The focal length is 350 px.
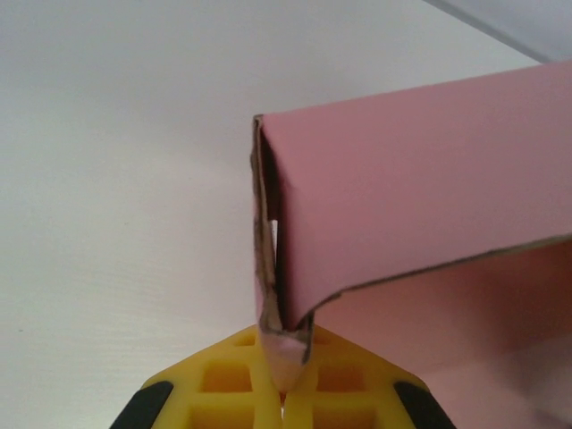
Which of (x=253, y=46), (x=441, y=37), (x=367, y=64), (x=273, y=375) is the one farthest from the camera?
(x=441, y=37)

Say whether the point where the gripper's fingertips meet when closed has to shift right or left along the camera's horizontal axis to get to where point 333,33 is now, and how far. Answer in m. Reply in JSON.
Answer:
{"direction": "right", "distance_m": 0.047}

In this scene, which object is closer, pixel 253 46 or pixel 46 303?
pixel 46 303

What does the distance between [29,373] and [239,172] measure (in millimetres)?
194

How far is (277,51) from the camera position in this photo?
312 mm

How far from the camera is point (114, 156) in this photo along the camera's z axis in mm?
251

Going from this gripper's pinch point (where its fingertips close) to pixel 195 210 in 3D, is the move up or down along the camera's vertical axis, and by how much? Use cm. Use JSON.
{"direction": "up", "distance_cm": 3.8}

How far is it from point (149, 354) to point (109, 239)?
0.086 metres

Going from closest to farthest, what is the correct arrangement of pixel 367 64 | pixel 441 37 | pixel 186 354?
pixel 186 354 < pixel 367 64 < pixel 441 37

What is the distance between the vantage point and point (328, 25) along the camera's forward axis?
33.7 centimetres

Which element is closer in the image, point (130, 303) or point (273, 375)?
point (273, 375)

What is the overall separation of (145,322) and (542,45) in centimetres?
59.3

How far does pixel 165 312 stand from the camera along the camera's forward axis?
0.828 ft

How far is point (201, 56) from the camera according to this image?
28.4 centimetres

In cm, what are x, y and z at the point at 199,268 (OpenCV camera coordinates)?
(-6.3, 4.1, 26.5)

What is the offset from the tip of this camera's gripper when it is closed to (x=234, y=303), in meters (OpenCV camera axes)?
(-0.040, 0.034, 0.179)

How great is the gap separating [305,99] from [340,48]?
0.071 m

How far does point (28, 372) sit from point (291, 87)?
28.7 cm

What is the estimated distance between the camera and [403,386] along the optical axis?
0.062 meters

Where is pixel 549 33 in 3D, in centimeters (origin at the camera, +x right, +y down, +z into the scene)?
(35.0, -23.8, 45.7)

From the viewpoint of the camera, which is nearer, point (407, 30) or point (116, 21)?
point (116, 21)

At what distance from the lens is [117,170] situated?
251mm

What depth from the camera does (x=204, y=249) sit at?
0.880 feet

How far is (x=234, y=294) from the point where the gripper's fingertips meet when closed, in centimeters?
18.6

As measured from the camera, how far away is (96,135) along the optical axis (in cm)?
24.8

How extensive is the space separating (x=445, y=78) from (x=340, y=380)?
1.340ft

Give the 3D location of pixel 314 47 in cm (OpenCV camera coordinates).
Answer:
(2.9, -15.7, 32.8)
